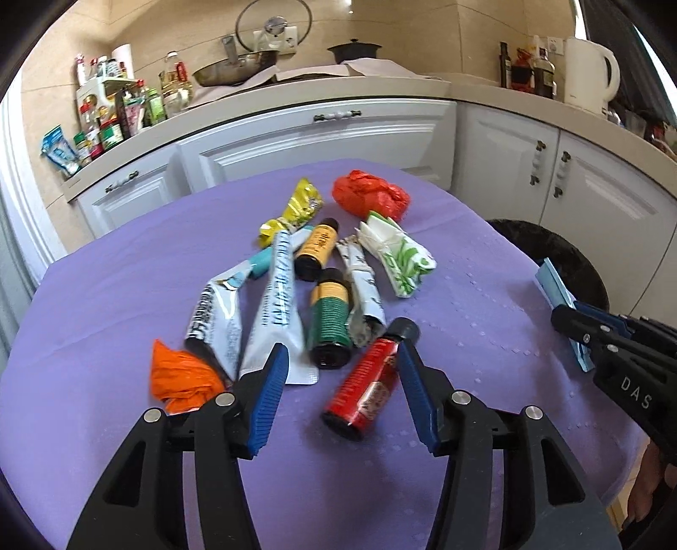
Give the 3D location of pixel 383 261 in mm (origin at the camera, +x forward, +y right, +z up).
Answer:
(184, 30, 17)

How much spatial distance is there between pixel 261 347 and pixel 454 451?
0.109 meters

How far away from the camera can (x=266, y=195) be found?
13.24 inches

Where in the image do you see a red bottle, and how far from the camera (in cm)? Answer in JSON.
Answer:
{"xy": [366, 387], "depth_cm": 11.0}

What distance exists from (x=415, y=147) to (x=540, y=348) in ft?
2.253

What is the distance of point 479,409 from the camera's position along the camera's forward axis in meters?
0.067

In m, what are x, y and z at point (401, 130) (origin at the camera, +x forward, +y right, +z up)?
(0.608, 0.164, 0.420)

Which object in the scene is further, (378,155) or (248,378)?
(378,155)

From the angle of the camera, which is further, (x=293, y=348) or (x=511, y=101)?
(x=511, y=101)

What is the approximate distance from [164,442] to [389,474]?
0.094 meters

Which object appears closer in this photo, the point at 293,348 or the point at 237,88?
the point at 293,348

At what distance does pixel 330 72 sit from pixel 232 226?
579 mm

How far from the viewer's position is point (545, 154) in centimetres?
41.1

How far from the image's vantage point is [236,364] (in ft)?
0.444

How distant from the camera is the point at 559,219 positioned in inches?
17.57

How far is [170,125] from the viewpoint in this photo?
0.432 m

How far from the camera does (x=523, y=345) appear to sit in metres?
0.133

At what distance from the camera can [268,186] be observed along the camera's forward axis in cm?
35.9
